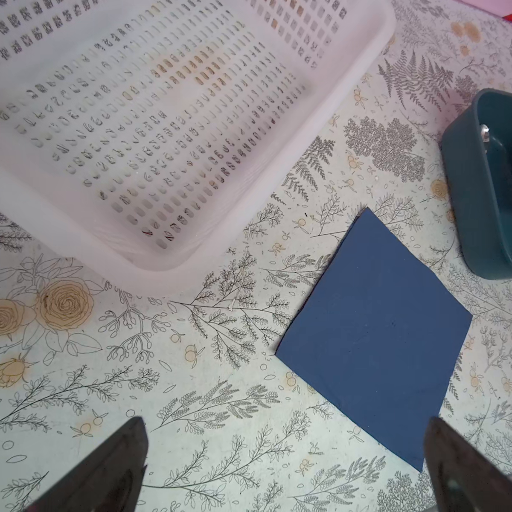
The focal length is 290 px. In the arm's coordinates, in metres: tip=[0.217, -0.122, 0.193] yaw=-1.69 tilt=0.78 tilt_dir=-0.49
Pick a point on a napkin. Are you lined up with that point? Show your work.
Napkin: at (373, 337)
Spot straight below the gripper: (216, 380)
Gap right in the image: about 0.170 m
Gap up in the image: about 0.035 m
Image right, in the arm's axes = (cos(yaw), sin(yaw)) = (cos(-1.69), sin(-1.69)) = (-0.119, -0.993)
Image up, in the arm's axes = (-sin(yaw), cos(yaw)) = (0.993, -0.119)
Move = gap right * image right + gap up * image up = 0.170 * (-0.119, -0.993) + 0.035 * (0.993, -0.119) = (0.015, -0.173) m
Goal = tip + move = (0.217, -0.122) + (0.015, -0.173) = (0.232, -0.295) m
Length of the move = sqrt(0.015^2 + (-0.173)^2) = 0.174 m
Lined up (within 0.02 m)? 0.174 >= 0.02, so no
